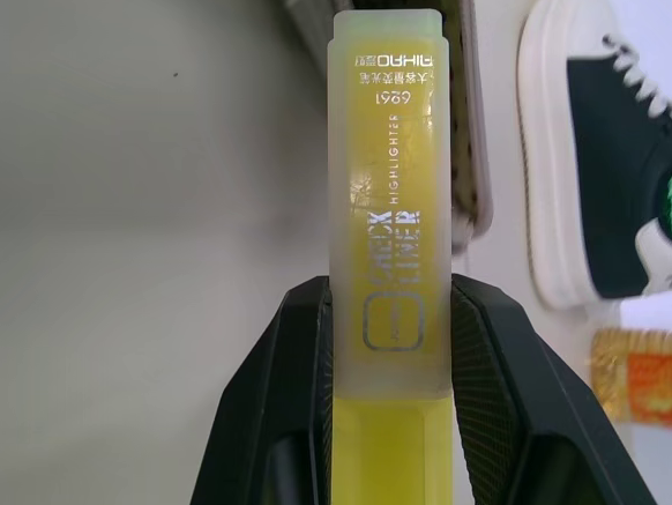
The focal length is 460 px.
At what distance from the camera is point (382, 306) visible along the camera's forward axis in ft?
0.287

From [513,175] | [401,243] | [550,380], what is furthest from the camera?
[513,175]

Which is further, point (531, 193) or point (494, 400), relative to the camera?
point (531, 193)

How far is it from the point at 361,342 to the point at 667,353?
0.451 m

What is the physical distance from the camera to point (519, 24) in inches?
15.28

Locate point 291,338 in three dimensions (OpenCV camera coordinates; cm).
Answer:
(-0.7, 1.4, 7.3)

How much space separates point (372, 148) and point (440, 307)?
34 millimetres

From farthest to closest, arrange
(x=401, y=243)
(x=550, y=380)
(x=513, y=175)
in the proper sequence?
(x=513, y=175) → (x=401, y=243) → (x=550, y=380)

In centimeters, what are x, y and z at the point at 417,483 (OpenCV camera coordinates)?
(1.7, 4.7, 9.1)

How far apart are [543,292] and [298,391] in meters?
0.345

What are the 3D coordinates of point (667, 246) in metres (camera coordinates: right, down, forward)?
(0.228, -0.004, 0.309)

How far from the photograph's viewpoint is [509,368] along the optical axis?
6.3 centimetres

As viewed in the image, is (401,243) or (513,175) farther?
(513,175)

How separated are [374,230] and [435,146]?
0.020 metres

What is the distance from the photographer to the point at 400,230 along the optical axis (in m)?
0.088

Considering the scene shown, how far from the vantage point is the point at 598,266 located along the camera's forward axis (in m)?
0.332

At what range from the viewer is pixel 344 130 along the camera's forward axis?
0.295 feet

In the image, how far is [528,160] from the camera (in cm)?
35.8

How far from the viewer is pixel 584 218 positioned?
333 millimetres

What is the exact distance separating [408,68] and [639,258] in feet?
1.004

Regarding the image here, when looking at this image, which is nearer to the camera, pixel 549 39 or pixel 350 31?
pixel 350 31

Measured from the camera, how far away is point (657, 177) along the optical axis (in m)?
0.312

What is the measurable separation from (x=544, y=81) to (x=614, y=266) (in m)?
0.149
